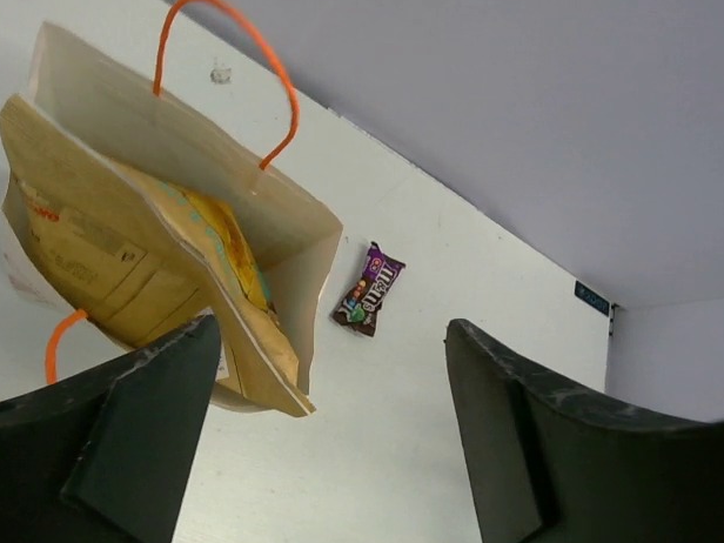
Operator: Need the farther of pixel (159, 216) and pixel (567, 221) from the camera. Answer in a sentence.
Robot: I'd go with pixel (567, 221).
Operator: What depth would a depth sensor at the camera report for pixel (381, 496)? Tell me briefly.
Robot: 58.3 cm, roughly.
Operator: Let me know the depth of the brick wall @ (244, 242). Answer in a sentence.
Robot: I'd need a view that shows the brick wall, and this one doesn't.
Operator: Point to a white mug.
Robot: The camera can't see the white mug from here.
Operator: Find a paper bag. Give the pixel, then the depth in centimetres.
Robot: (145, 119), 29.7 cm
